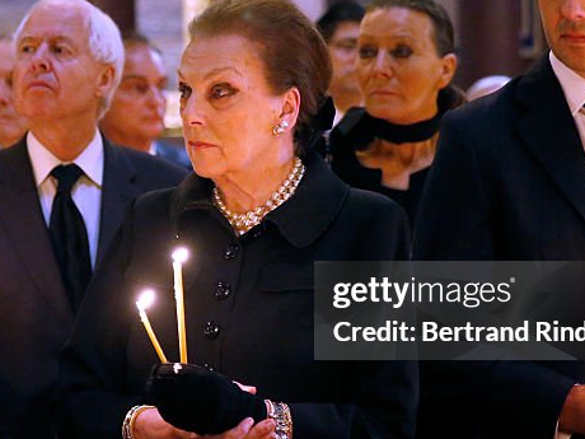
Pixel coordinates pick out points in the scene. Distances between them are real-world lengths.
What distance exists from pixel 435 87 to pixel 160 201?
66.5 inches

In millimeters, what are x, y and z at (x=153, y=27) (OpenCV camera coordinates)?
(-1059, -1463, 11826)

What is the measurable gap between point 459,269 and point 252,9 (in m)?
0.61

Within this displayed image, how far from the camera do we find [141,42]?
17.9ft

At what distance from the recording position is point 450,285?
2.93 metres

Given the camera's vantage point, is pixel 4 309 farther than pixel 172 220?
Yes

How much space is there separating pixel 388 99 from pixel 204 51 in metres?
1.59

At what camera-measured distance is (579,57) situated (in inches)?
117

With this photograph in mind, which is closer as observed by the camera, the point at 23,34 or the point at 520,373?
the point at 520,373

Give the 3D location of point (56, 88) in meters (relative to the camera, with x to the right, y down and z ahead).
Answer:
(-0.56, -0.31, 3.68)

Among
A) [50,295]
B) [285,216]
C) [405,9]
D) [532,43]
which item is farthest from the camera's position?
[532,43]

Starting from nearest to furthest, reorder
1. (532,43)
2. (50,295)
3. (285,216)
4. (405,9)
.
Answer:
(285,216), (50,295), (405,9), (532,43)

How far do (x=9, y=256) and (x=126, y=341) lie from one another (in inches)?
31.5

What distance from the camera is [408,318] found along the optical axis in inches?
110

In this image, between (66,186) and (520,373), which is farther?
(66,186)

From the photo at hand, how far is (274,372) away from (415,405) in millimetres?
254

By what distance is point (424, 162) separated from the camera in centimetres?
431

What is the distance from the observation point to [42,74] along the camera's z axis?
12.1 feet

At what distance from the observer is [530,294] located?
2.90 metres

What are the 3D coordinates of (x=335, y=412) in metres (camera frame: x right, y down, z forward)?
(0.07, 0.33, 2.67)

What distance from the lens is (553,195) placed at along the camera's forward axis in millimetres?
2898

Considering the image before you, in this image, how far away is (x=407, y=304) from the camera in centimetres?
280

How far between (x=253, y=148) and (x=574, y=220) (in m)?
0.60
